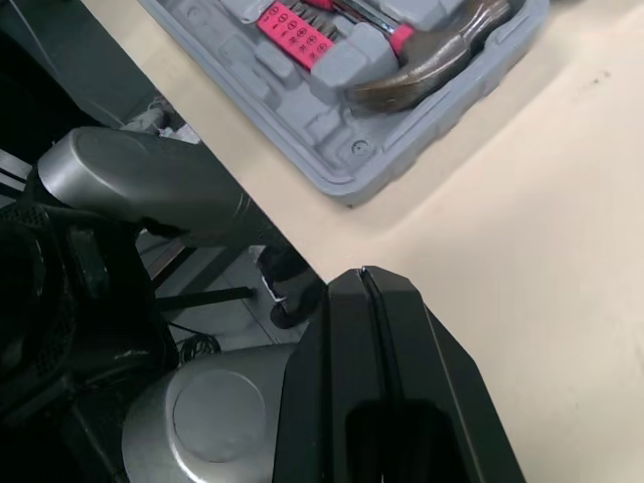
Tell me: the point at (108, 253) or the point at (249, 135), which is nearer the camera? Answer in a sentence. For the point at (108, 253) versus the point at (249, 135), closer to the camera is the point at (249, 135).
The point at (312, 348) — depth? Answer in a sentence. In camera coordinates, the point at (312, 348) has a depth of 6.9 cm.
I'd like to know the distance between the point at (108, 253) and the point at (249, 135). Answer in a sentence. The distance of the point at (108, 253) from the point at (249, 135) is about 14.4 cm.
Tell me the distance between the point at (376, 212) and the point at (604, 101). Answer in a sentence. Taking depth into account, the point at (376, 212) and the point at (604, 101) are 10.0 cm apart.
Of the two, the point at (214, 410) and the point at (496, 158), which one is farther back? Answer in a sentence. Comparing the point at (214, 410) with the point at (496, 158), the object at greater depth is the point at (214, 410).
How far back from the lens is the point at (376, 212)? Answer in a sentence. The depth of the point at (376, 212) is 16.9 cm.
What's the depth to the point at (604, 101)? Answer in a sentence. The camera sees the point at (604, 101) at a depth of 15.4 cm.
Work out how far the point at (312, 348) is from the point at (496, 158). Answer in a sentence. A string stretched from the point at (312, 348) to the point at (496, 158) would measure 12.8 cm.
